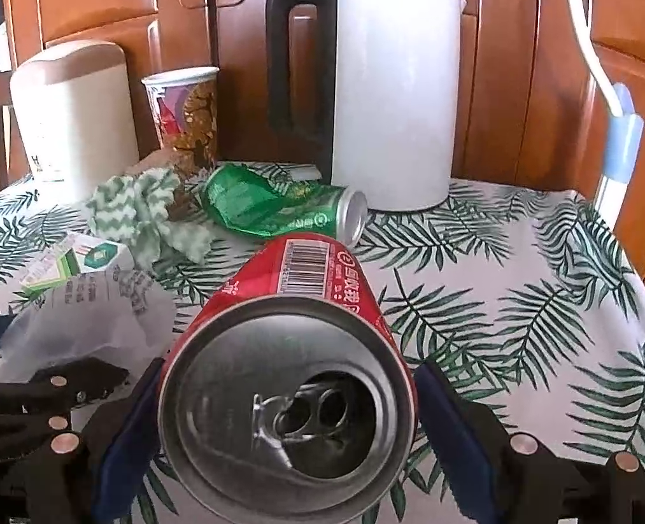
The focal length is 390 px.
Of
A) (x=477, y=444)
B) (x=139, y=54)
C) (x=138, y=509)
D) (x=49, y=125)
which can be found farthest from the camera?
(x=139, y=54)

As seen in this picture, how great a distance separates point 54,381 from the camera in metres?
0.124

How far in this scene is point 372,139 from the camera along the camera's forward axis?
1.139 feet

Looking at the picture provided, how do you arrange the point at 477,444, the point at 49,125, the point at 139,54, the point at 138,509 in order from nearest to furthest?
1. the point at 477,444
2. the point at 138,509
3. the point at 49,125
4. the point at 139,54

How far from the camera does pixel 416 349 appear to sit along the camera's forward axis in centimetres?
23.3

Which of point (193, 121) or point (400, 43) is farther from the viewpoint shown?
point (193, 121)

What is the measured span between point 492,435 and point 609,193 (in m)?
0.343

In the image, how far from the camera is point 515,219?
0.369 meters

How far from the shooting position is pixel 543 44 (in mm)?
366

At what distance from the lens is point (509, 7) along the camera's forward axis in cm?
35.1

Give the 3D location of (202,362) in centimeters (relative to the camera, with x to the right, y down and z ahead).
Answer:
(-2.9, 2.4, 9.0)

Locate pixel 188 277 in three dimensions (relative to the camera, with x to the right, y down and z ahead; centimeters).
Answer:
(-10.3, 1.2, 28.9)

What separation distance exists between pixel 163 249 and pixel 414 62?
0.872 ft

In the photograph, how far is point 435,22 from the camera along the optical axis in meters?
0.285

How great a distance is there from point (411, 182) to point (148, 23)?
0.396 meters

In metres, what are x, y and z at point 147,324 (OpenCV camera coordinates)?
(-0.081, 0.029, 0.168)

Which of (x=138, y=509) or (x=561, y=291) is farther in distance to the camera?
(x=561, y=291)

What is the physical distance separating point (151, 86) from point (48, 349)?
32.9 cm

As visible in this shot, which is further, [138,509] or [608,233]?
[608,233]

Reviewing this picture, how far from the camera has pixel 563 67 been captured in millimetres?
375

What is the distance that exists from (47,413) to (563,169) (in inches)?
22.55

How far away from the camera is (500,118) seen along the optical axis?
42.9cm

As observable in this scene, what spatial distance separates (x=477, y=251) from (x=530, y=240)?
0.211ft
